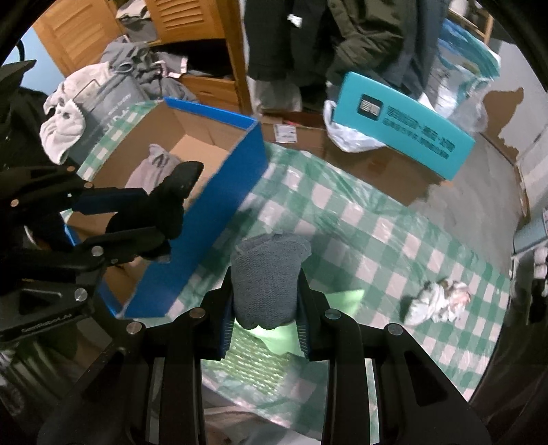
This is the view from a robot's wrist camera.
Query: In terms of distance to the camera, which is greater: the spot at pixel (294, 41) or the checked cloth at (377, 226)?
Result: spot at pixel (294, 41)
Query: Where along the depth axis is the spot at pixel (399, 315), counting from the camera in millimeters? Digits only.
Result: 258
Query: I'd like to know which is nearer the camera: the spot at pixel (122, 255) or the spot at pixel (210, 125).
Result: spot at pixel (122, 255)
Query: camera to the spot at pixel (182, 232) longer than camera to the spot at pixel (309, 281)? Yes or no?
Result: No.
